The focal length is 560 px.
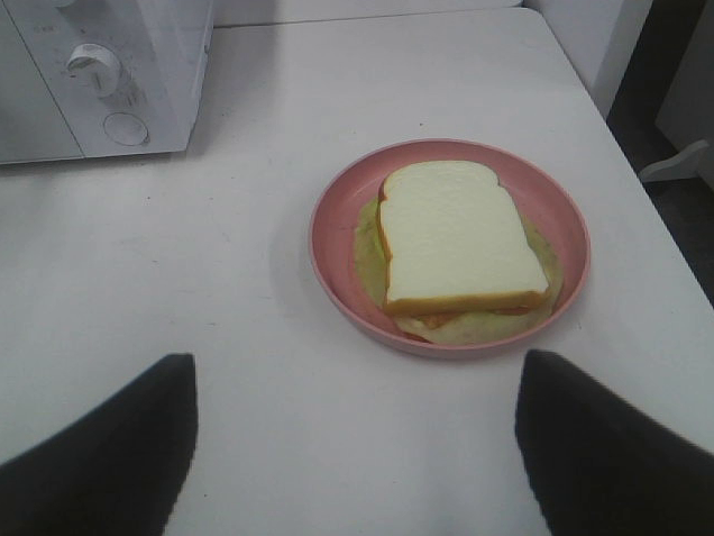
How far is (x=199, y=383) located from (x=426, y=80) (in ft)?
1.29

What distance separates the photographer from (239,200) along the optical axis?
0.49 m

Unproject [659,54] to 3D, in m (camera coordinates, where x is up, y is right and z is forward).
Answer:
(0.585, 0.829, 1.532)

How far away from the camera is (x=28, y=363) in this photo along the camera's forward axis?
0.40 metres

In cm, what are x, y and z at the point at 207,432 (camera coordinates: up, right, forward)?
(-10.5, -9.6, 36.7)

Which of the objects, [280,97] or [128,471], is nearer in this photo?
[128,471]

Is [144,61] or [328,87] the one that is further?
[328,87]

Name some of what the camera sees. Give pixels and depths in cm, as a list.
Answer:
- plate [336,214]: 45.8 cm
- sandwich [447,229]: 39.7 cm

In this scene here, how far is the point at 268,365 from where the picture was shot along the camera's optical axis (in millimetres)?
394

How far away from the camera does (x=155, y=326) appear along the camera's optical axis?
41.8 centimetres

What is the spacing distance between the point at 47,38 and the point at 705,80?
1.35m

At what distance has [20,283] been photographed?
447 mm

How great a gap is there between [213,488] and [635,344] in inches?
11.58

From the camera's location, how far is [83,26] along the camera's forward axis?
0.41 m

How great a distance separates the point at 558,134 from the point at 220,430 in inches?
15.74

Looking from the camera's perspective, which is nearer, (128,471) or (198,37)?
(128,471)

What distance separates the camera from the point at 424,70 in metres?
0.60

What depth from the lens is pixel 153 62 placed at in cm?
43.8
